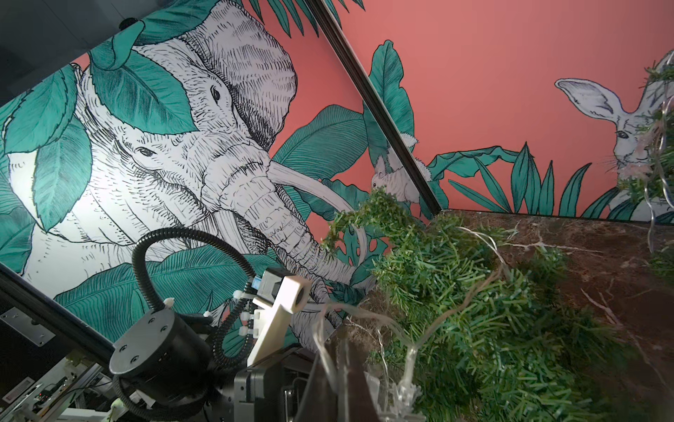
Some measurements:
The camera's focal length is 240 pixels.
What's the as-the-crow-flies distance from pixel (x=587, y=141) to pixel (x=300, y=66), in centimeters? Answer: 71.1 centimeters
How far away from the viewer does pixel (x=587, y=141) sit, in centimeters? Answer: 45.5 centimeters
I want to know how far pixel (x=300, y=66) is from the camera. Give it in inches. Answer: 28.4 inches
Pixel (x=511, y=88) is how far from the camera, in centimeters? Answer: 49.5 centimeters
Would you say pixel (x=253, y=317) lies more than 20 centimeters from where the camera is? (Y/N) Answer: Y
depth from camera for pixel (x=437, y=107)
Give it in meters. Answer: 0.655 meters
